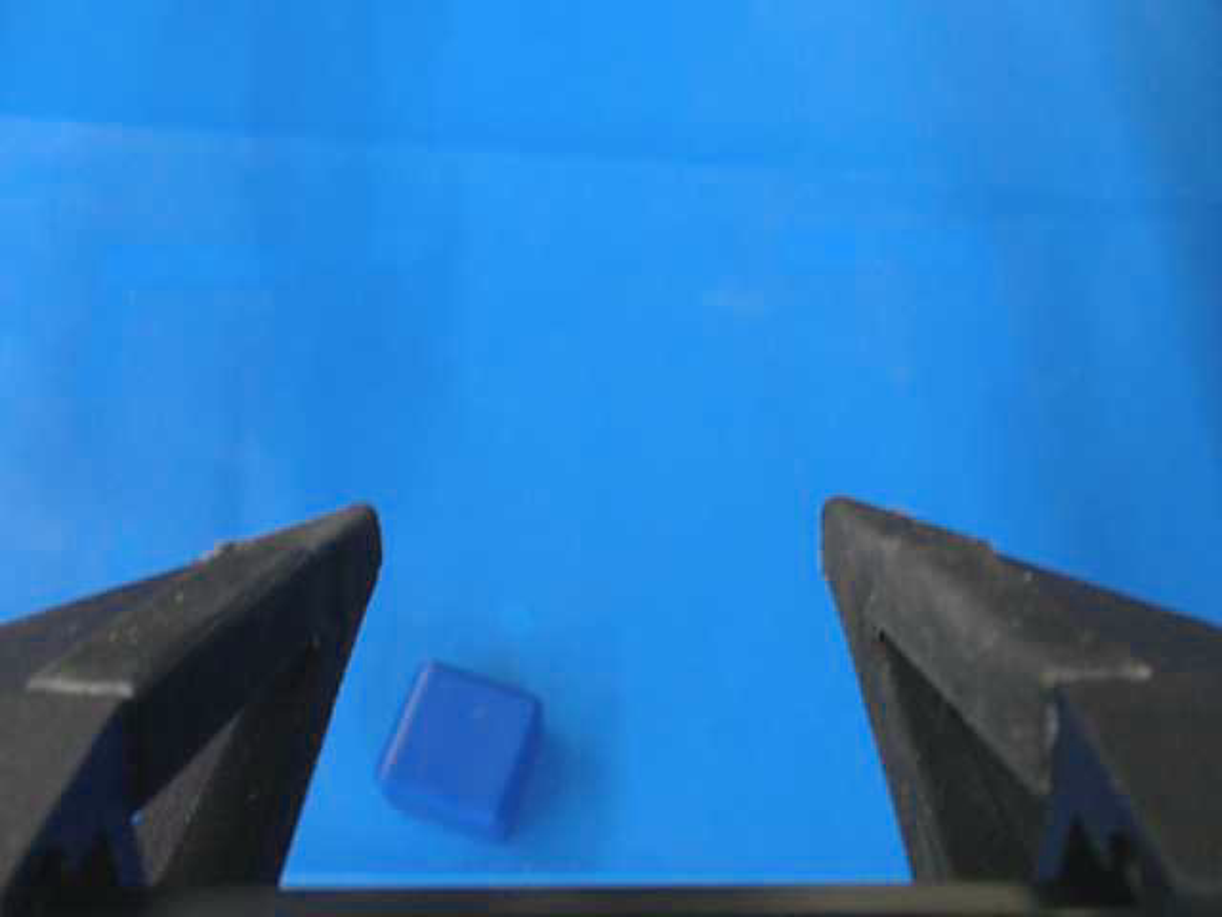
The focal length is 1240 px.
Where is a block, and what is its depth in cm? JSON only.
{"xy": [459, 749], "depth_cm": 37.1}
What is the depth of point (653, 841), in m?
0.396
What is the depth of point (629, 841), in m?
0.396
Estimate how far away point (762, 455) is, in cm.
45.9
